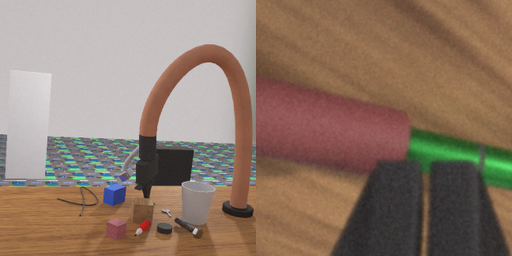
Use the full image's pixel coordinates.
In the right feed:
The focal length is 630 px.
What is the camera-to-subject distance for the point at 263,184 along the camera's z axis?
101 mm

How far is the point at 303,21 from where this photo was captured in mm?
83

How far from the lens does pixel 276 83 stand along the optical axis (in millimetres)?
83

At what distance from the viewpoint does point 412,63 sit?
0.09 m

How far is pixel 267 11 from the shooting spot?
8.1 centimetres

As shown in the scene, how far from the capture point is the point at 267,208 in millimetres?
105
